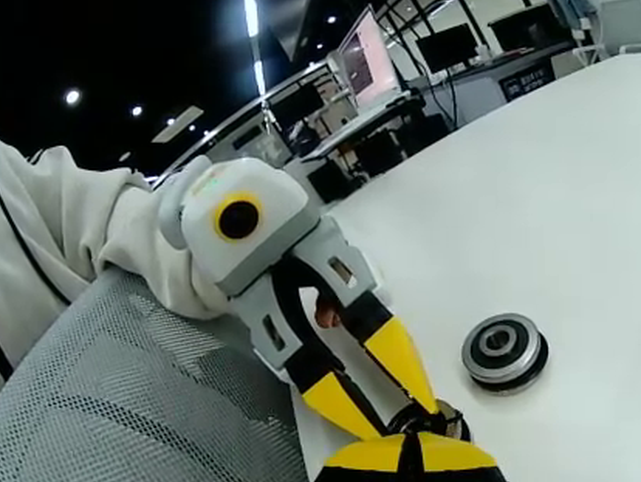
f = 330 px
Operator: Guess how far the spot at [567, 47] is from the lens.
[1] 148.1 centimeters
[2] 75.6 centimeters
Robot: 1
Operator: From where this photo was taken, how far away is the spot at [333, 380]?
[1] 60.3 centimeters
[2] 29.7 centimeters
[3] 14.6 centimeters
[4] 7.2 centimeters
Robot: 3
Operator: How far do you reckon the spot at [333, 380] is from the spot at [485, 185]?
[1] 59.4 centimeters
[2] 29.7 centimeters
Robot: 2
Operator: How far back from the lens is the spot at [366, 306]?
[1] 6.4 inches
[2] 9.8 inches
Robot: 1
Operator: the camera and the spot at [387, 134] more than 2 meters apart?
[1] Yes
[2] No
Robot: 1
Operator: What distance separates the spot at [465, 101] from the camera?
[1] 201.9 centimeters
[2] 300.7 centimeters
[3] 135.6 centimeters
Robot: 1
